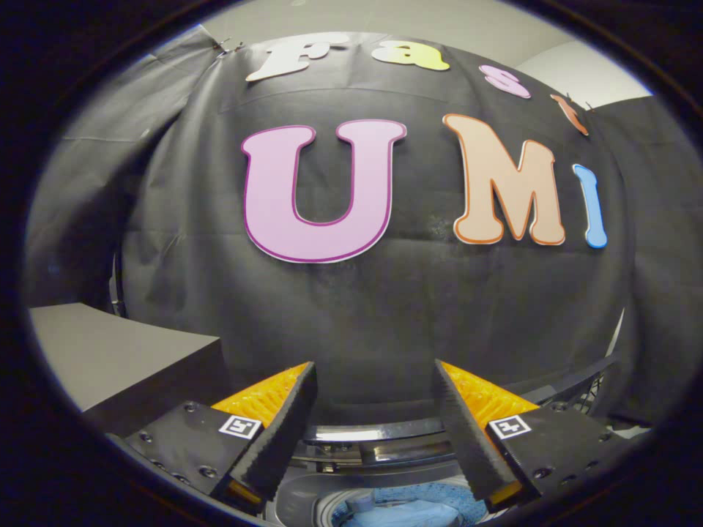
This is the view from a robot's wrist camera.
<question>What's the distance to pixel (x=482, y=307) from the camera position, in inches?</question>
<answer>14.2 inches</answer>
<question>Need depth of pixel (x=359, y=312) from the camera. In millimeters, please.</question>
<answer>360 millimeters</answer>
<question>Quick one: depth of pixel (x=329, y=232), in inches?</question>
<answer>14.0 inches</answer>
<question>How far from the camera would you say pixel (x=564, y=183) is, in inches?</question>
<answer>15.0 inches</answer>
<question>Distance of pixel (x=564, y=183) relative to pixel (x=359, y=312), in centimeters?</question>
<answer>59.8 centimeters</answer>
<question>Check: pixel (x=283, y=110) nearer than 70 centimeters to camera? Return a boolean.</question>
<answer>True</answer>
